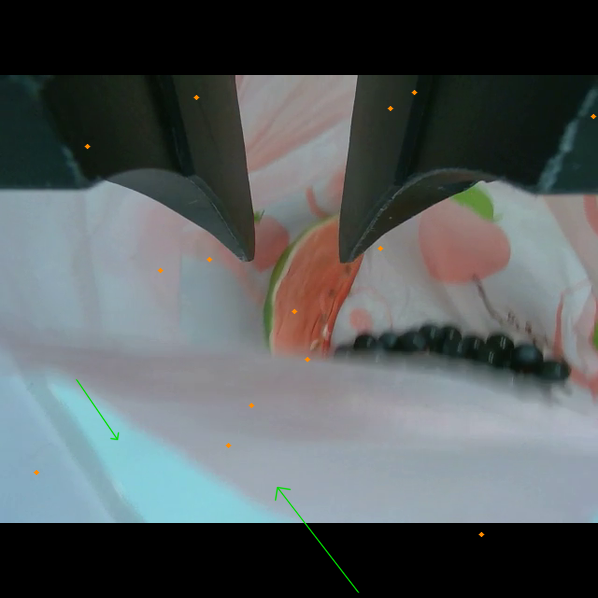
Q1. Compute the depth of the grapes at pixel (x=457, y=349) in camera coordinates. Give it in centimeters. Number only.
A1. 28.0

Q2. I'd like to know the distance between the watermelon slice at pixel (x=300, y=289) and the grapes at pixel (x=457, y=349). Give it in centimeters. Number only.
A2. 12.7

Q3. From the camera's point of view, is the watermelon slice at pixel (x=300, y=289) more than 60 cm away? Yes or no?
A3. No.

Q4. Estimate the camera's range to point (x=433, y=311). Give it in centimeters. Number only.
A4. 28.7

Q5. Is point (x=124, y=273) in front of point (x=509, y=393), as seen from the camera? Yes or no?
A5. No.

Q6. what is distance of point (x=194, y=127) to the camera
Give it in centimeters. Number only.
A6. 6.0

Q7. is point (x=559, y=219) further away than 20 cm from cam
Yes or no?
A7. Yes.

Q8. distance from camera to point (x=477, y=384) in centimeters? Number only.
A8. 28.4

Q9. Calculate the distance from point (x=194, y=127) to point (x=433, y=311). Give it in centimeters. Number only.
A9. 26.1

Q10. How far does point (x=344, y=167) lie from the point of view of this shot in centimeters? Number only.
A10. 29.5

